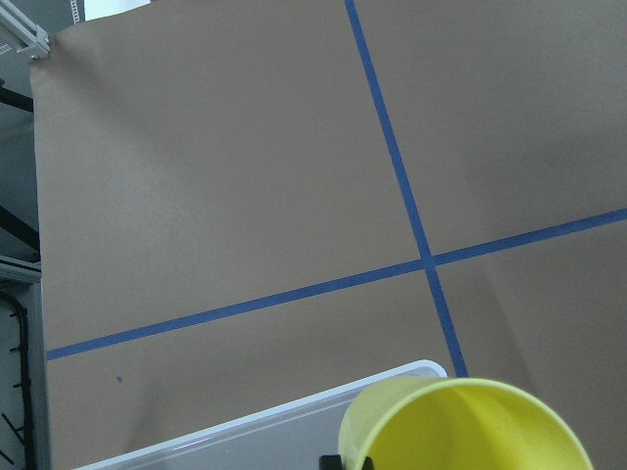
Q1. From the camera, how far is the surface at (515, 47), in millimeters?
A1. 460

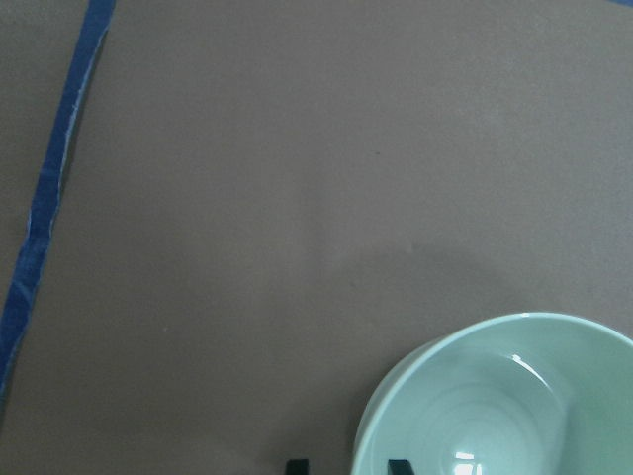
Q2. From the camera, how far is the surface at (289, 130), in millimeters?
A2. 185

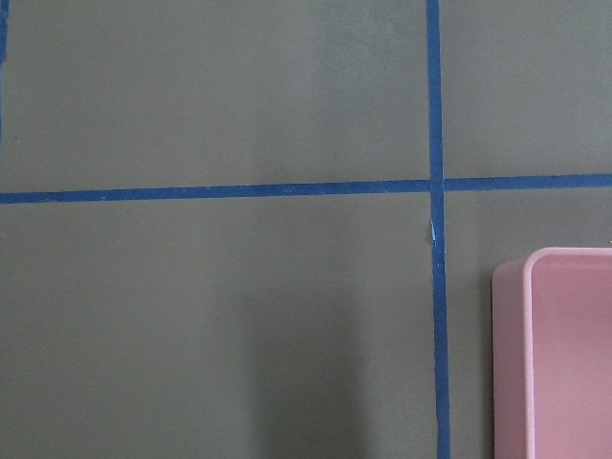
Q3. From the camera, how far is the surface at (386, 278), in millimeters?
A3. 358

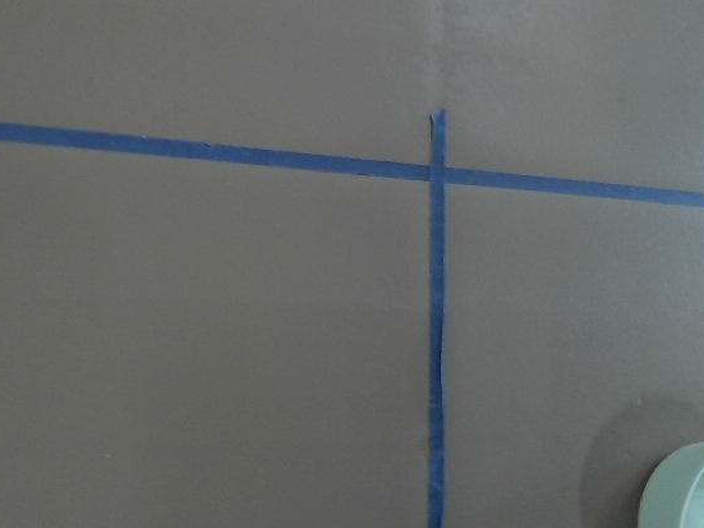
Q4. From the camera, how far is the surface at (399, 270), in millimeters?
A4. 342

